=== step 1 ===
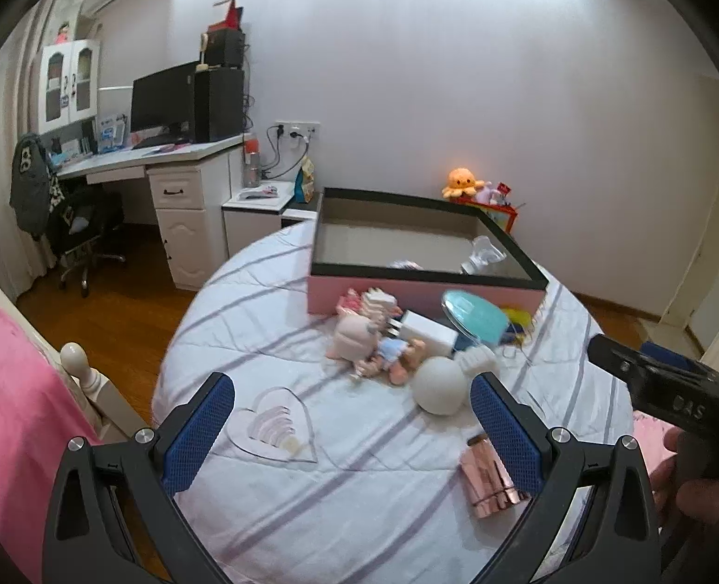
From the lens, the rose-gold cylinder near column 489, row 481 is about 0.137 meters away.
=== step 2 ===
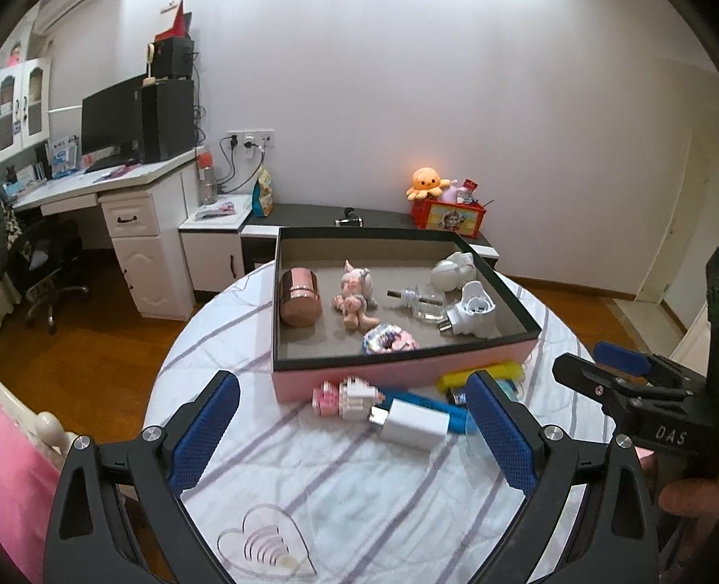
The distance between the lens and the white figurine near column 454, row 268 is 0.379 meters.
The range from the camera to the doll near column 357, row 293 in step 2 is 0.314 meters.
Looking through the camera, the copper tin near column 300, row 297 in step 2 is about 0.283 meters away.
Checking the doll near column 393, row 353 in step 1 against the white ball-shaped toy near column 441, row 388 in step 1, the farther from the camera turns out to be the doll.
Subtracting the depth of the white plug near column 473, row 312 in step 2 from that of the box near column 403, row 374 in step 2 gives -0.065 meters.
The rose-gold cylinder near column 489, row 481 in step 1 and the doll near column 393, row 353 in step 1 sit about 0.127 meters from each other.
